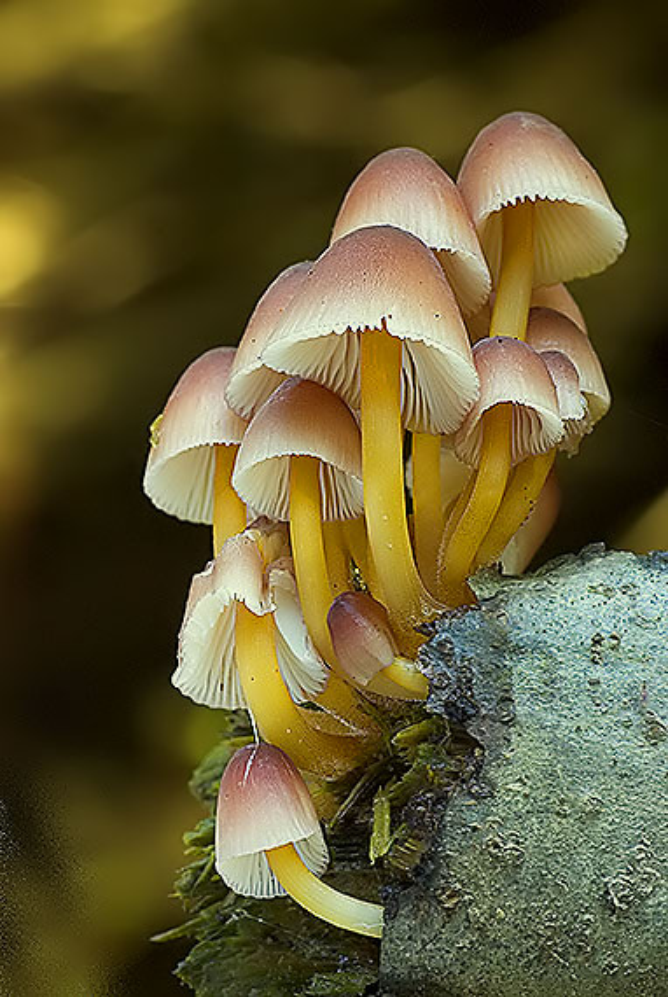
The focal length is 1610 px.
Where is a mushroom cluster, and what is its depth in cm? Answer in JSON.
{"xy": [375, 469], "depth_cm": 12.8}
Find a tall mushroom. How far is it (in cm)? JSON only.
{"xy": [387, 376], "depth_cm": 12.8}
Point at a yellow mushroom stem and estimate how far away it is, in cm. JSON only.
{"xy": [389, 487], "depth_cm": 12.8}
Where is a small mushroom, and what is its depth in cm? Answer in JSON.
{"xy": [198, 450], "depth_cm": 14.5}
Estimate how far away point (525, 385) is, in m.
0.12
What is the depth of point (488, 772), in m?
0.12
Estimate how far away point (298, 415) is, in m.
0.13
